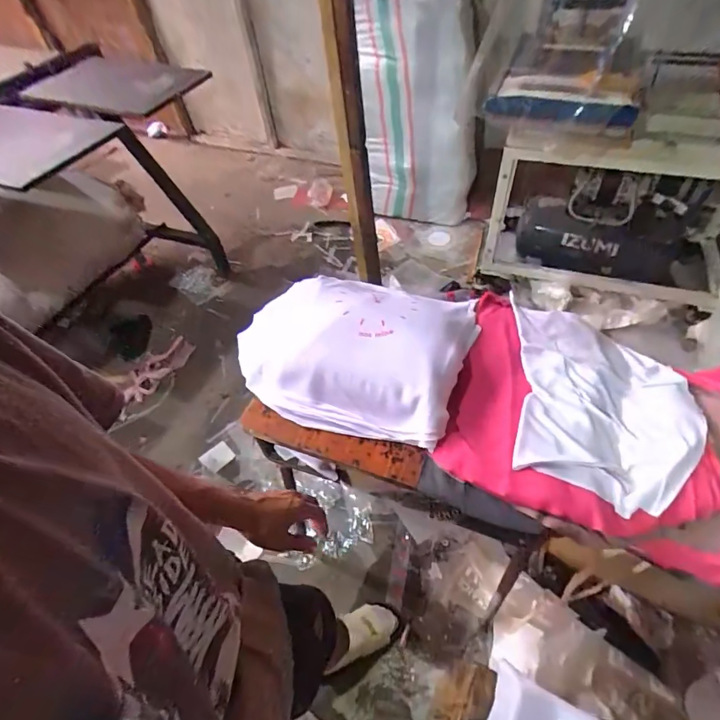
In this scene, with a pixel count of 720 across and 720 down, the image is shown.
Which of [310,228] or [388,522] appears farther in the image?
[310,228]

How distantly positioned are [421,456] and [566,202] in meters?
1.633

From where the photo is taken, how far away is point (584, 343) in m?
0.854

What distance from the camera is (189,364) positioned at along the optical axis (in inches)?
79.16

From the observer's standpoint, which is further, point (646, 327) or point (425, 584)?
point (646, 327)

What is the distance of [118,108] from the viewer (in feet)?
4.786

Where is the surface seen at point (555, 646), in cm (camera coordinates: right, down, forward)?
(49.0, 71.7, 108.6)

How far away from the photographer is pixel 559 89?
4.073 ft

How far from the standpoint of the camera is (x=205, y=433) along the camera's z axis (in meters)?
1.795

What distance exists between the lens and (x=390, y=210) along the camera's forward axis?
263.7 cm

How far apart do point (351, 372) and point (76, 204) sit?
154.8 cm

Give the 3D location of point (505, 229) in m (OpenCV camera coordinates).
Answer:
(0.812, -0.726, 2.414)

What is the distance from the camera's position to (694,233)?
2058 mm

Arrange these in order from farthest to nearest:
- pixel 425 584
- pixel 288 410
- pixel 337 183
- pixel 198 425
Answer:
pixel 337 183
pixel 198 425
pixel 425 584
pixel 288 410

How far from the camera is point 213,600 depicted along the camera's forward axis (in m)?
0.340

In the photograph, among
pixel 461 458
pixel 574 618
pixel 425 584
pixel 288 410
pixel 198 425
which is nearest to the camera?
pixel 461 458

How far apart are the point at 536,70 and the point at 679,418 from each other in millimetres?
1066

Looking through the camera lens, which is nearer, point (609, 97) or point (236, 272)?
point (609, 97)

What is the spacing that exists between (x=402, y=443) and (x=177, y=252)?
1899mm

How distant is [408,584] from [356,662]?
0.249 m

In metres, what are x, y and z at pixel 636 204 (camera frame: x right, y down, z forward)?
(1.123, -0.631, 1.755)

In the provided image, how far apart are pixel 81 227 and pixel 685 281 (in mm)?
2966

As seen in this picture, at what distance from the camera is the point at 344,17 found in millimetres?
1007
